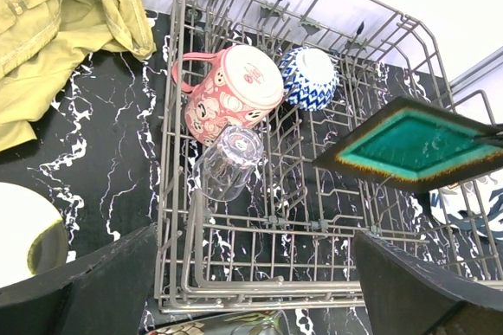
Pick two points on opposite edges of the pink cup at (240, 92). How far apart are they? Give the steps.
True size ≈ 12.2 cm
Edges: (189, 101), (282, 86)
Size in pixels = sqrt((282 - 189)^2 + (101 - 86)^2) = 94 px
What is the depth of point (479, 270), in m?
0.69
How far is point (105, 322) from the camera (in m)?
0.10
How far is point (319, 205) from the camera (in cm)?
56.9
